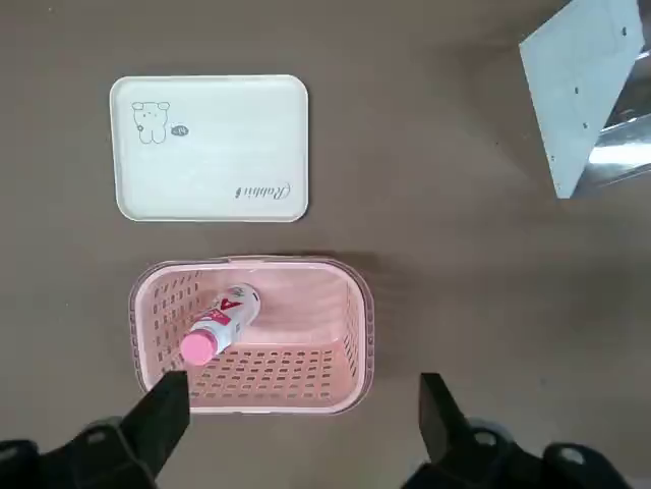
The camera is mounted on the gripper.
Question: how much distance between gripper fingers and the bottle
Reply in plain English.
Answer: The bottle is 357 mm away.

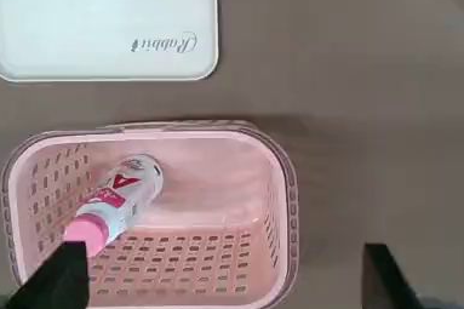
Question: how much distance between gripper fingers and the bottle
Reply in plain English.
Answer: The bottle is 397 mm away.

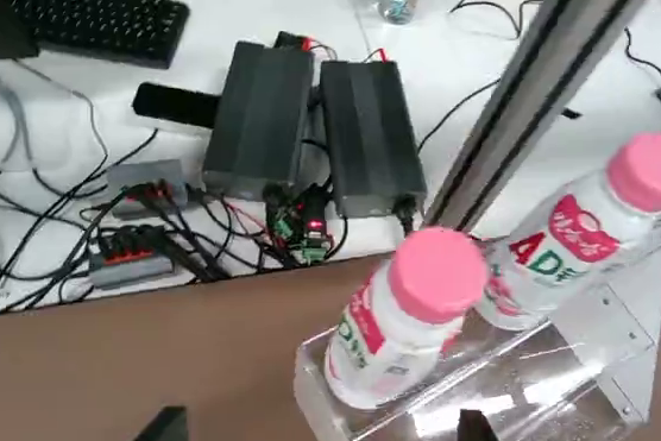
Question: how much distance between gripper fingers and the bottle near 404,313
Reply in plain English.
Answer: The bottle near 404,313 is 64 mm away.

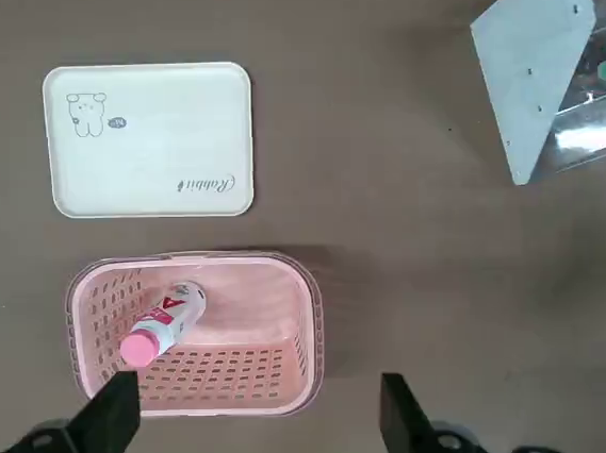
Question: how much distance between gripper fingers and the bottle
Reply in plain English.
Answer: The bottle is 358 mm away.

